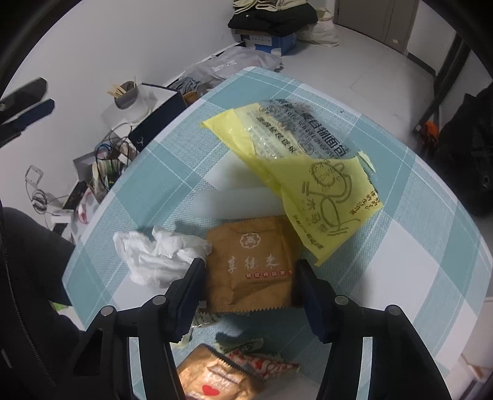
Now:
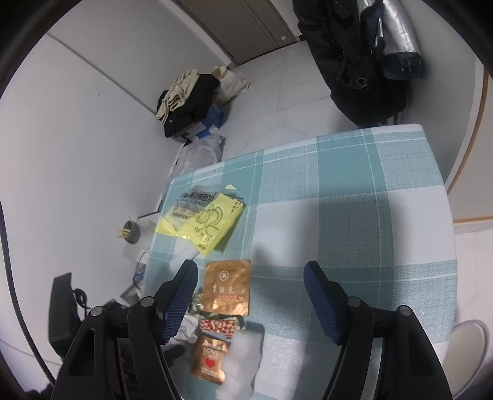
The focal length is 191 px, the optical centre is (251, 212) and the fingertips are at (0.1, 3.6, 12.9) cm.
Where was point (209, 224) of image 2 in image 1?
[329, 196]
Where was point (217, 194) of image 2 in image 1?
[350, 153]
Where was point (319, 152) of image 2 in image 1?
[455, 219]
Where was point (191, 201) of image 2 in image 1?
[304, 126]
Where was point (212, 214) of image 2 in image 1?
[338, 181]
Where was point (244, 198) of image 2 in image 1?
[379, 194]
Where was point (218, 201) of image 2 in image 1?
[351, 166]
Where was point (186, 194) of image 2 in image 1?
[288, 104]
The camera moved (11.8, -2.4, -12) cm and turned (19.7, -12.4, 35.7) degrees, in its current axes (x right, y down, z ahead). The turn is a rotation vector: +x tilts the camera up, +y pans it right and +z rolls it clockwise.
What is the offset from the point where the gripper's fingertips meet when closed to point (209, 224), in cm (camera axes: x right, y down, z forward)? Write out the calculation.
Match in image 1: (329, 196)
Lens distortion: small
With the camera's turn undone = (329, 196) rotated by (-19.7, 12.4, -35.7) degrees = (372, 199)
Shift in x = 372 - 209 = 163 px
Pixels from centre = 372 - 251 = 121 px
Depth = (focal length * move right - pixels from centre * move ahead) / shift = (191 * 11.8 - 121 * (-12)) / 163 = (2253.8 - (-1452)) / 163 = 3705.8 / 163 = 22.7 cm
Right of the camera = (x - centre x) * depth / focal length = (209 - 251) * 22.7 / 191 = -5.0 cm
Down from the camera = (y - centre y) * depth / focal length = (224 - 212) * 22.7 / 191 = 1.4 cm
Offset = (right, down, depth) - fingertips = (-5.0, 1.4, 22.7) - (0.1, 3.6, 12.9) = (-5.1, -2.2, 9.8) cm
Would closing now pinch that exact spot? no
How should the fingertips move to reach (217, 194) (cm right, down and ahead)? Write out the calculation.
Match in image 1: (350, 153)
Lens distortion: significant, but it mostly cancels in the depth
With the camera's turn undone = (350, 153) rotated by (-19.7, 12.4, -35.7) degrees = (356, 154)
Shift in x = 356 - 217 = 139 px
Pixels from centre = 356 - 251 = 105 px
Depth = (focal length * move right - pixels from centre * move ahead) / shift = (191 * 11.8 - 105 * (-12)) / 139 = (2253.8 - (-1260)) / 139 = 3513.8 / 139 = 25.3 cm
Right of the camera: about -4.6 cm
Down from the camera: about -2.5 cm
Offset = (right, down, depth) - fingertips = (-4.6, -2.5, 25.3) - (0.1, 3.6, 12.9) = (-4.7, -6.1, 12.4) cm
Would closing now pinch that exact spot? no
